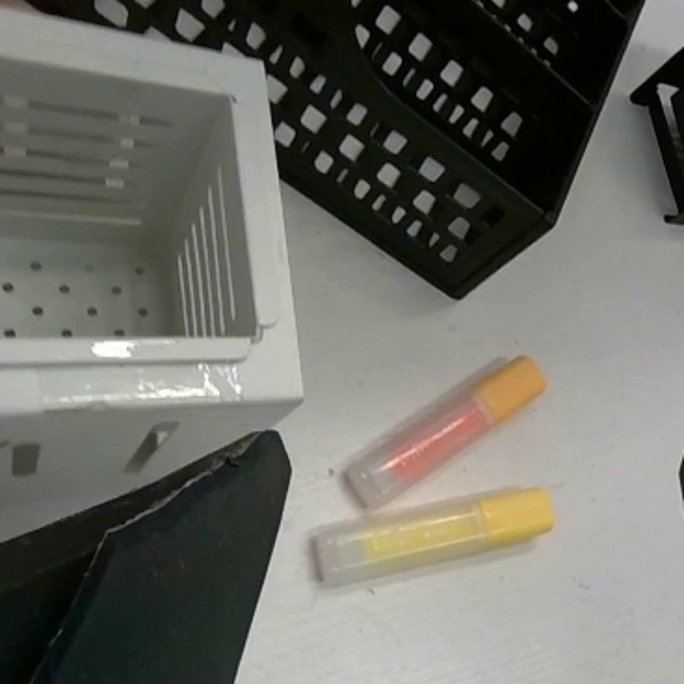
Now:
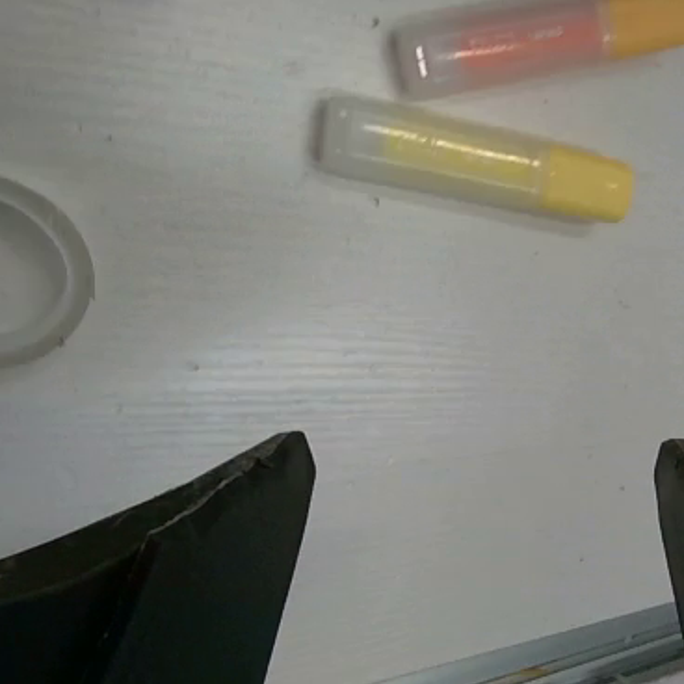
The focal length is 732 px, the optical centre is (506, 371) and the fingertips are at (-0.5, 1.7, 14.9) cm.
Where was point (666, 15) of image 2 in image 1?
[521, 380]
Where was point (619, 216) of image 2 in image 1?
[551, 523]
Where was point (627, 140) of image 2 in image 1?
[533, 467]
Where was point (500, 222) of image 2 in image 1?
[466, 565]
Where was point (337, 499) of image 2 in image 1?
out of view
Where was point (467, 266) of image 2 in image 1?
[455, 610]
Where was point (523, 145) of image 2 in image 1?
[460, 506]
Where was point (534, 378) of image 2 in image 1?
[540, 676]
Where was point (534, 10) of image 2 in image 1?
[432, 418]
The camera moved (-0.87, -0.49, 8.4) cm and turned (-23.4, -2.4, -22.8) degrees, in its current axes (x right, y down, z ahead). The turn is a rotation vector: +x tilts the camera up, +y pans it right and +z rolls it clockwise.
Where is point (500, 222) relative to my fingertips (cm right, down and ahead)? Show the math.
Match in image 1: (466, 565)
Lens distortion: small, but the point shifts too little to triangulate reliably
Depth ≈ 27.3 cm
Right of the camera = (x − centre x) × depth / focal length = (500 − 506) × 27.3 / 732 = -0.2 cm
Down from the camera = (y − centre y) × depth / focal length = (222 − 371) × 27.3 / 732 = -5.6 cm
From the fingertips = (right, down, depth) − fingertips = (-0.2, -5.6, 27.3) − (-0.5, 1.7, 14.9) = (0.3, -7.3, 12.4) cm
Is that point where the fingertips would close? no
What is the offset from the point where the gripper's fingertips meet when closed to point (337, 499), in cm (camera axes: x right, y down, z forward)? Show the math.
Match in image 1: out of view, so can't triangulate
Depth ≈ 26.5 cm
Right of the camera = (x − centre x) × depth / focal length = (337 − 506) × 26.5 / 732 = -6.1 cm
Down from the camera = (y − centre y) × depth / focal length = (499 − 371) × 26.5 / 732 = 4.6 cm
From the fingertips = (right, down, depth) − fingertips = (-6.1, 4.6, 26.5) − (-0.5, 1.7, 14.9) = (-5.6, 2.9, 11.6) cm
Is that point where the fingertips would close? no
